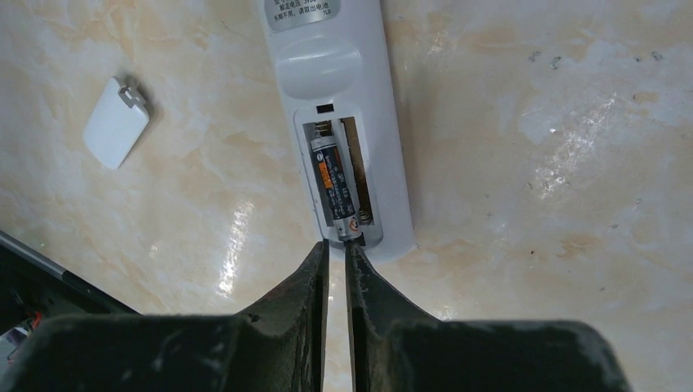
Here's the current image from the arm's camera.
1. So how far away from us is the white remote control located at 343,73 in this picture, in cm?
12.1
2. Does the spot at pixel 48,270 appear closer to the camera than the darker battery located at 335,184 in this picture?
nope
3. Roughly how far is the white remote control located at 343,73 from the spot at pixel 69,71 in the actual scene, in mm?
167
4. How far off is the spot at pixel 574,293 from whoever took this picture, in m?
0.152
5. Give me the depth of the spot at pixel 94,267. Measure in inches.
10.3
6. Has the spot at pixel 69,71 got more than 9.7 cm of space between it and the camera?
yep
